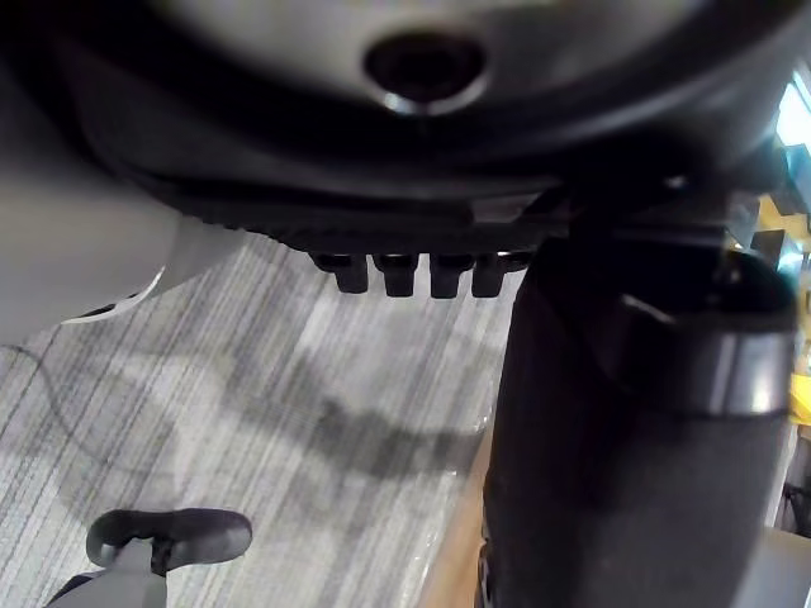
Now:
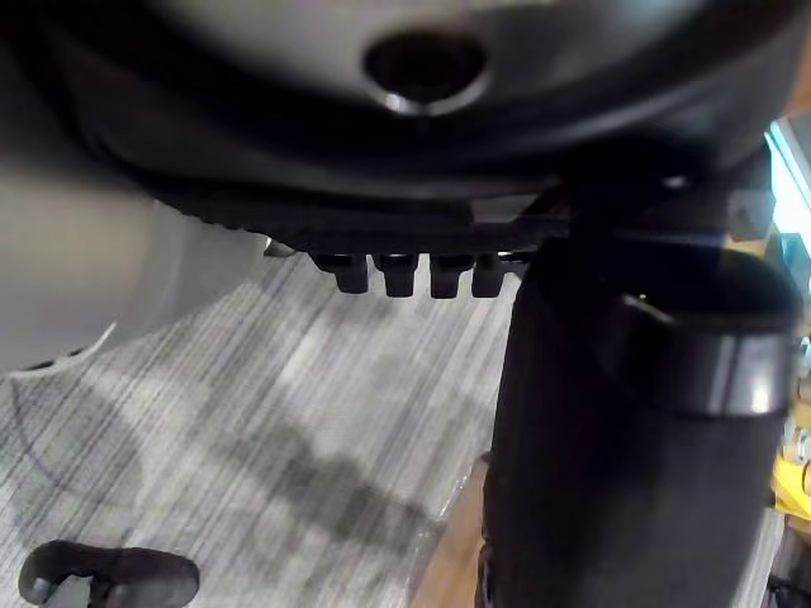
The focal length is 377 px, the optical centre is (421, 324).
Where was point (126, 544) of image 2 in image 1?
[179, 506]
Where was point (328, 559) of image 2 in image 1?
[367, 501]
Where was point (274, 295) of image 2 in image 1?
[281, 265]
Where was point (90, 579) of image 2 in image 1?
[151, 540]
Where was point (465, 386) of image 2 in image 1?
[478, 334]
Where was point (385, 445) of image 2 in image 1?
[407, 395]
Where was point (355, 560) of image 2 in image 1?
[391, 500]
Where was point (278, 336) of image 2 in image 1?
[291, 303]
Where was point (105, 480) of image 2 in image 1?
[150, 452]
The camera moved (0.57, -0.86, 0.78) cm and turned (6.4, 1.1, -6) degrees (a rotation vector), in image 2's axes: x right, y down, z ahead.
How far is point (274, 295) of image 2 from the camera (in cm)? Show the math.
In image 1: (281, 265)
Lens distortion: small
With the camera's turn undone = (281, 265) rotated by (-6.4, -1.1, 6) degrees = (279, 293)
Shift in x = 279 - 274 = 5 px, too small to triangulate
Depth by eye ≈ 56.7 cm
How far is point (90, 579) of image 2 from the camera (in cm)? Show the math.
In image 1: (151, 540)
Lens distortion: small
With the camera's turn undone = (151, 540) rotated by (-6.4, -1.1, 6) degrees = (95, 570)
Shift in y = 570 - 579 = -9 px, too small to triangulate
Depth by eye ≈ 42.2 cm
